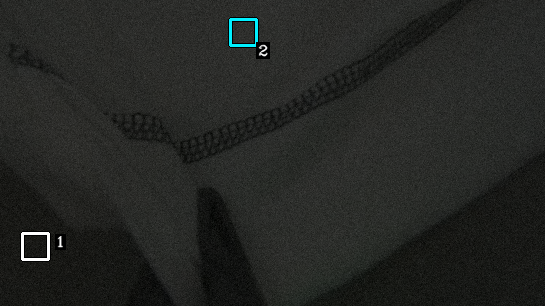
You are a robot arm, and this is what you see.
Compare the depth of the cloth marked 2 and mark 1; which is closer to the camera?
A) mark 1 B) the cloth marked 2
A
